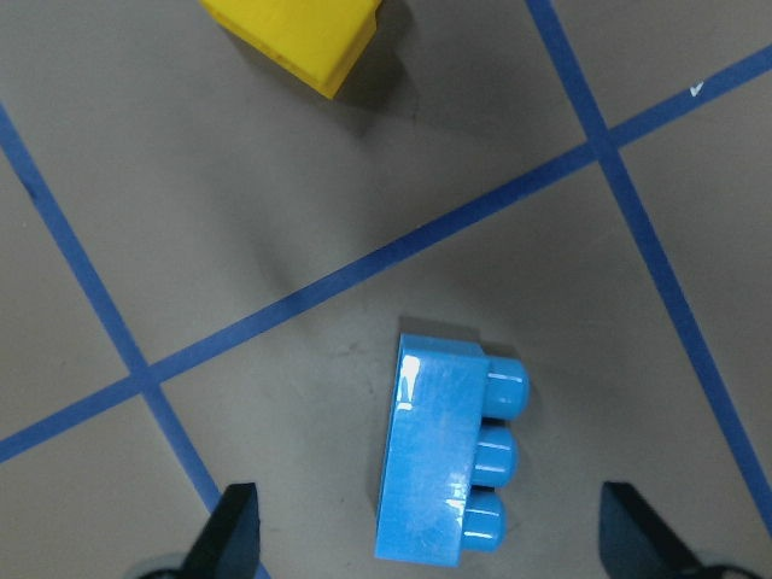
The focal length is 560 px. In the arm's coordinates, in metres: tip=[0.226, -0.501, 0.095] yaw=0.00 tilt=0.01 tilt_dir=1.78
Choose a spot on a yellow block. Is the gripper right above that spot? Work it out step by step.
Yellow block: pixel (317, 39)
Where the gripper would land: (420, 410)
Error right in the picture ~ -0.037 m
Error up in the picture ~ 0.150 m
Picture right, in the arm's axes = (cos(yaw), sin(yaw)) = (cos(0.00), sin(0.00)) = (1.000, 0.000)
Picture up, in the arm's axes = (-sin(yaw), cos(yaw)) = (0.000, 1.000)
Move = error right * picture right + error up * picture up = -0.037 * (1.000, 0.000) + 0.150 * (0.000, 1.000) = (-0.037, 0.150) m
New position = tip + move = (0.226, -0.501) + (-0.037, 0.150) = (0.189, -0.351) m
Length of the move = sqrt((-0.037)**2 + 0.150**2) = 0.154 m
Lined up (within 0.02 m)? 0.154 >= 0.02, so no
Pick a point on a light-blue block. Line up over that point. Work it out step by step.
Light-blue block: pixel (438, 512)
Where the gripper would land: (420, 410)
Error right in the picture ~ 0.007 m
Error up in the picture ~ -0.046 m
Picture right, in the arm's axes = (cos(yaw), sin(yaw)) = (cos(0.00), sin(0.00)) = (1.000, 0.000)
Picture up, in the arm's axes = (-sin(yaw), cos(yaw)) = (0.000, 1.000)
Move = error right * picture right + error up * picture up = 0.007 * (1.000, 0.000) + (-0.046) * (0.000, 1.000) = (0.007, -0.046) m
New position = tip + move = (0.226, -0.501) + (0.007, -0.046) = (0.233, -0.547) m
Length of the move = sqrt(0.007**2 + (-0.046)**2) = 0.047 m
Lined up before the move (within 0.02 m)? 0.047 >= 0.02, so no
